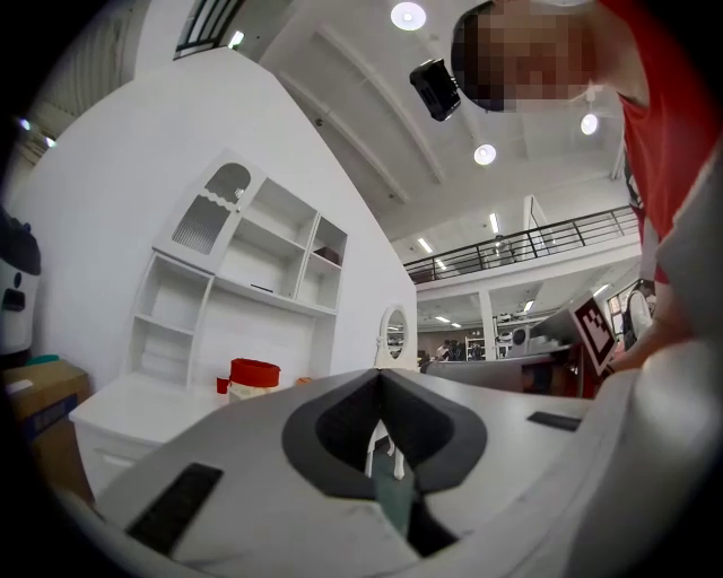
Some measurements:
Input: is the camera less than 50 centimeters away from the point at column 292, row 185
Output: No.
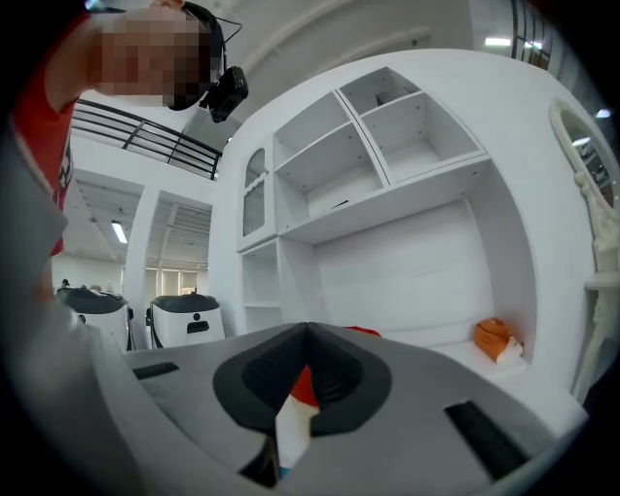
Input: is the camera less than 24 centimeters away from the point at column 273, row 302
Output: No.
